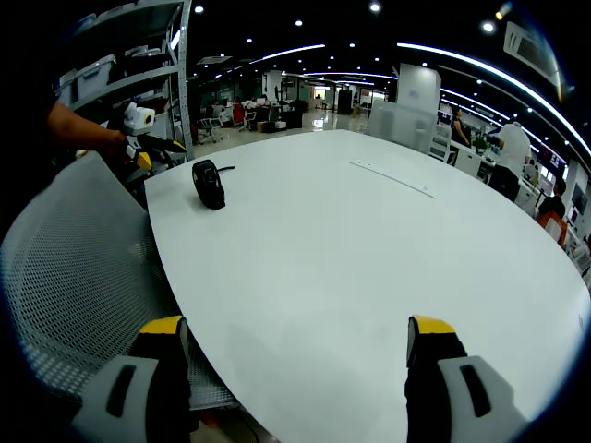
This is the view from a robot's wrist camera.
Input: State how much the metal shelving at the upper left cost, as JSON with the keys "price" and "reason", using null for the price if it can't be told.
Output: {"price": null, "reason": "The photo doesn't show what the shelving cost."}
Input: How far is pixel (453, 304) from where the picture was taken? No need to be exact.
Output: Estimated at 196 mm.
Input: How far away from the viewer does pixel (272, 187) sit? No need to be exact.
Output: Looks like 439 mm.
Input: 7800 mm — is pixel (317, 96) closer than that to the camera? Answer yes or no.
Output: yes
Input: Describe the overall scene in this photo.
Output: A fisheye view shows a large table in an open-plan office, with a small dark device and a thin strip lying on it. Gripper fingers with yellow tips reach in from the bottom, and metal shelving stands at the upper left. In the background there are desks, chairs and a few people under bright ceiling lights.
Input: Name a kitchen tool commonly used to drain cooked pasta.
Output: A colander
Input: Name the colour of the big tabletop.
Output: White
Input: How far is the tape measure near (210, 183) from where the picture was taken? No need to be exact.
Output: About 342 mm from the camera.
